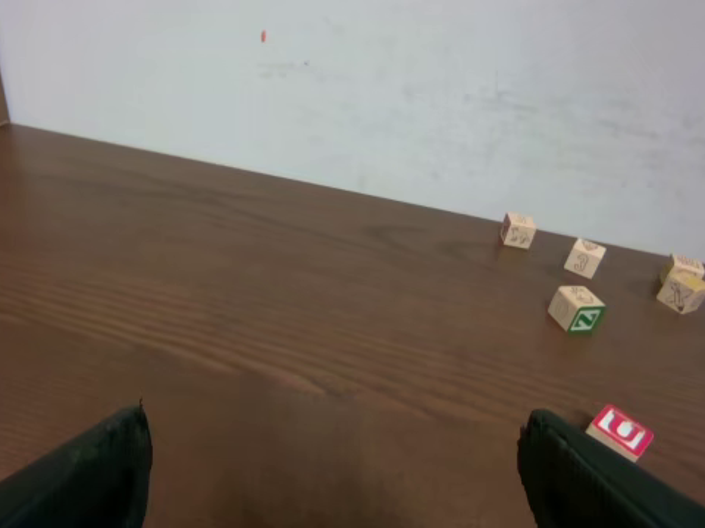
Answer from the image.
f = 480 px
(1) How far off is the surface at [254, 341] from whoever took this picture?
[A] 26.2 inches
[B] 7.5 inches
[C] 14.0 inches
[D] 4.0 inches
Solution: [C] 14.0 inches
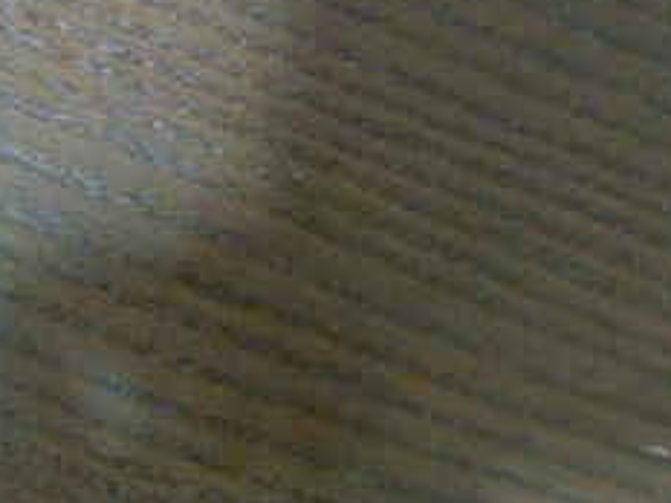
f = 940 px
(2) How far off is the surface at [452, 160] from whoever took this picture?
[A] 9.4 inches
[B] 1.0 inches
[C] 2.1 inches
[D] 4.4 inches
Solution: [D] 4.4 inches
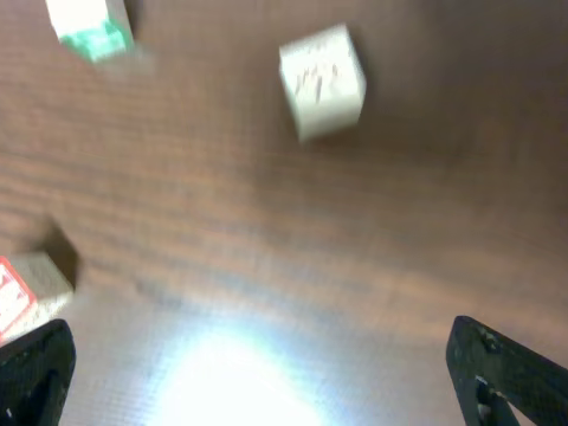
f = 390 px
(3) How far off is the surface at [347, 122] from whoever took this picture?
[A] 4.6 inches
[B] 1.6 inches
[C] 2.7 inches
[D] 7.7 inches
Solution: [D] 7.7 inches
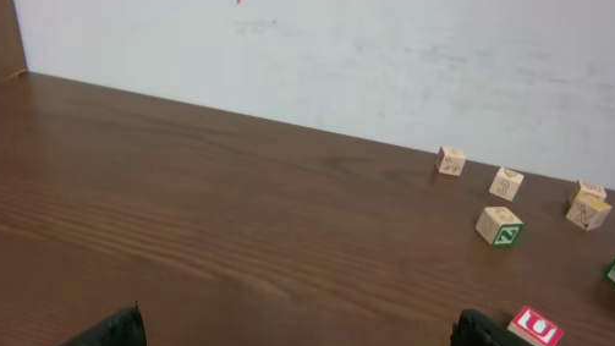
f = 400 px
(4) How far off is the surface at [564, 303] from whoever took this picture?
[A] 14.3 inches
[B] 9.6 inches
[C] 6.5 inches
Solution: [A] 14.3 inches
